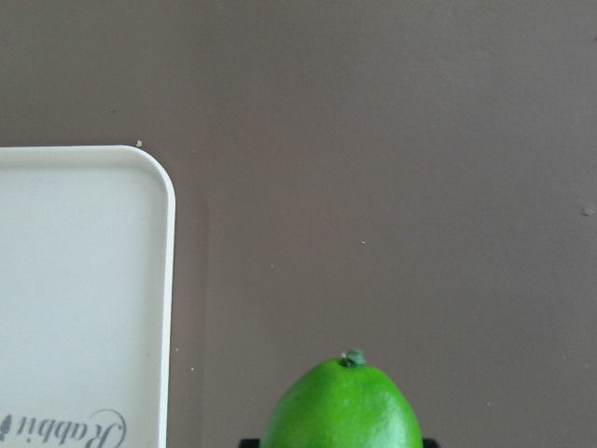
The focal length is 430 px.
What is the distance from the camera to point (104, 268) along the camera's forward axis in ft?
0.874

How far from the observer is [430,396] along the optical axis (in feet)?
0.762

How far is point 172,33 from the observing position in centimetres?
27.0

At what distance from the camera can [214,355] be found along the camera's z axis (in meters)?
0.253

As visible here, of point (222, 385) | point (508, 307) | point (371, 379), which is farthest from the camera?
point (222, 385)

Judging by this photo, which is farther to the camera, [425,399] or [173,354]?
[173,354]

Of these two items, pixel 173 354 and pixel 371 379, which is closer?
pixel 371 379

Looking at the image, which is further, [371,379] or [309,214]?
[309,214]

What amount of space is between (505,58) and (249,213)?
167 millimetres

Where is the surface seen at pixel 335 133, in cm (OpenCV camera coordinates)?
(2.1, -5.2, 25.0)

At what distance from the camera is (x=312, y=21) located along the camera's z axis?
256 mm

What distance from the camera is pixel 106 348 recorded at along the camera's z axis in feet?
0.861

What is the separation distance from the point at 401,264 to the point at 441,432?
0.091m

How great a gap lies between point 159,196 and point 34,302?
107 mm

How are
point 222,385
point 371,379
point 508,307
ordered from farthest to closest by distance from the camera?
point 222,385 > point 508,307 > point 371,379

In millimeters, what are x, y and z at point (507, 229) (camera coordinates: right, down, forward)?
(112, 3, 231)

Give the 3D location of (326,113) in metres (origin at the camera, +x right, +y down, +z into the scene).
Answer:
(0.016, -0.064, 0.251)

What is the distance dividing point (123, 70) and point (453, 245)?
22.8 cm

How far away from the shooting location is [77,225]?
0.889 ft

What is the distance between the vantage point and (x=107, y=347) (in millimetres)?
263

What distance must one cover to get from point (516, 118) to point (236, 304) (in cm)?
18.8

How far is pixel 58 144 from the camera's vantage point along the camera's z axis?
0.278 metres

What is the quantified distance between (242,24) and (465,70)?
0.134 m
